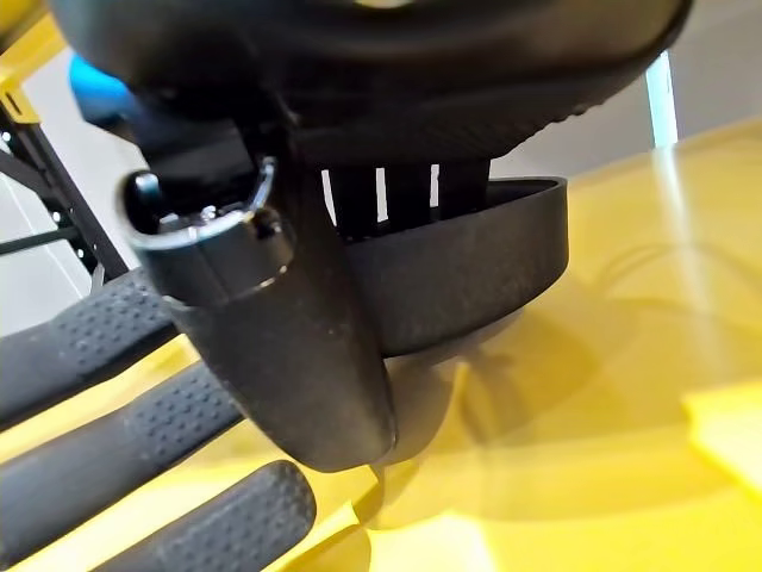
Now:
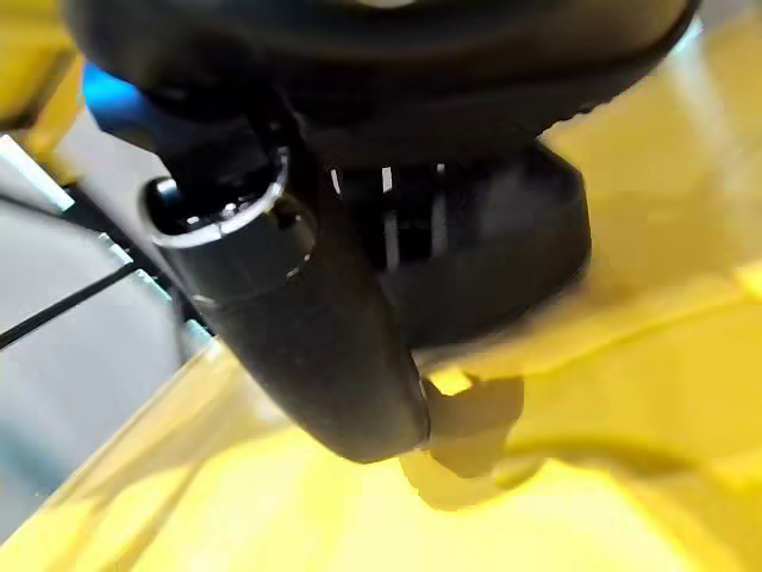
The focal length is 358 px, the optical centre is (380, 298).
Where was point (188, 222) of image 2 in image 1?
on the gripper
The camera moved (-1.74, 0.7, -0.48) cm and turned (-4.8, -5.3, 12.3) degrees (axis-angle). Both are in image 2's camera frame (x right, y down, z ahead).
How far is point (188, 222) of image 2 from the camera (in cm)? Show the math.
Same point in image 1: it moves with the camera, so can't triangulate
Depth ≈ 5.4 cm
